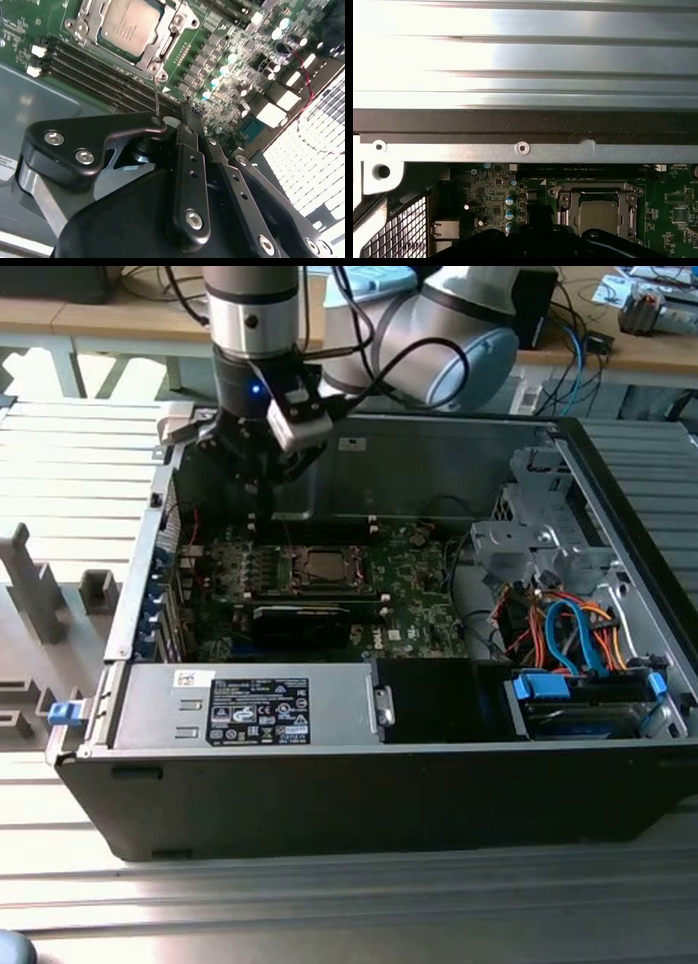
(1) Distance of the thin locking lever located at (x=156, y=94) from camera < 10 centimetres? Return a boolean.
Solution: False
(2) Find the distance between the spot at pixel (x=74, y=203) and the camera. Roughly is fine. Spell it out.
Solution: Seven centimetres.
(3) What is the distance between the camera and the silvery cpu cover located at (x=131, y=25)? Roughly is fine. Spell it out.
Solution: Eighteen centimetres.
